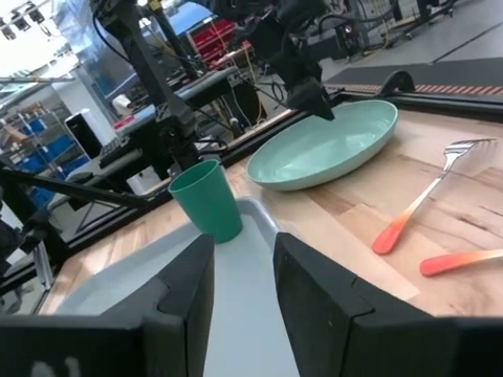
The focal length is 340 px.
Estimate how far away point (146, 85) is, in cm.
69.6
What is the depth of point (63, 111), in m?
5.150
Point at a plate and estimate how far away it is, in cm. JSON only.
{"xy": [321, 148], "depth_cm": 62.6}
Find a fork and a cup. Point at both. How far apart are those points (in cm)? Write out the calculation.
Fork: at (456, 150), depth ≈ 40.7 cm
Cup: at (200, 192), depth ≈ 45.3 cm
Gap in the image plane ≈ 31.5 cm
Depth gap = 45.3 - 40.7 = 4.6 cm
Total distance = √(gap in the image plane² + depth gap²) = √(31.5² + 4.6²) = 31.8 cm
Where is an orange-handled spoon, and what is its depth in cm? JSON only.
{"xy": [442, 263], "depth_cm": 27.8}
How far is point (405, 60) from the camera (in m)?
4.076
